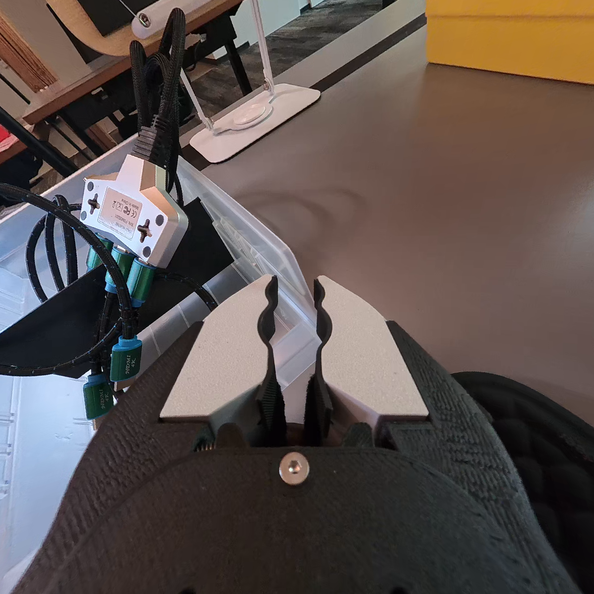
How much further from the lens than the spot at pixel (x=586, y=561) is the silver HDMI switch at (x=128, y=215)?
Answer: 0.07 m.
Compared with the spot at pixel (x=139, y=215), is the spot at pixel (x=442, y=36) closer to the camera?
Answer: No.
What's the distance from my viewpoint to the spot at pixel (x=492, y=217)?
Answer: 0.20 m.
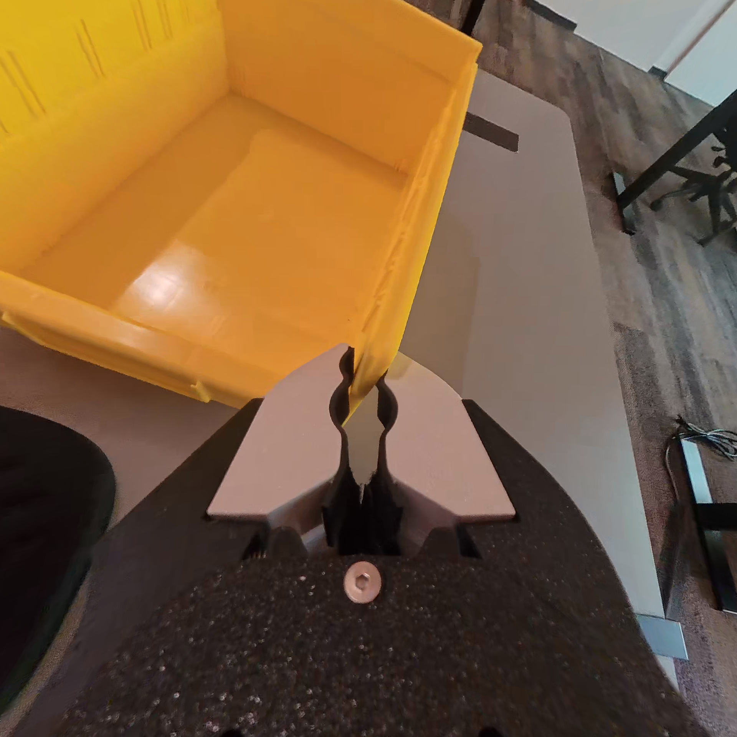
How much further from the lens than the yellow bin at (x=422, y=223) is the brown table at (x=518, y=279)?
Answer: 0.15 m.
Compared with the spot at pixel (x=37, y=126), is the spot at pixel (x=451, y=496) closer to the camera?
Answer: Yes.
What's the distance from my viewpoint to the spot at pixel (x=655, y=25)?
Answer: 2.95 m.
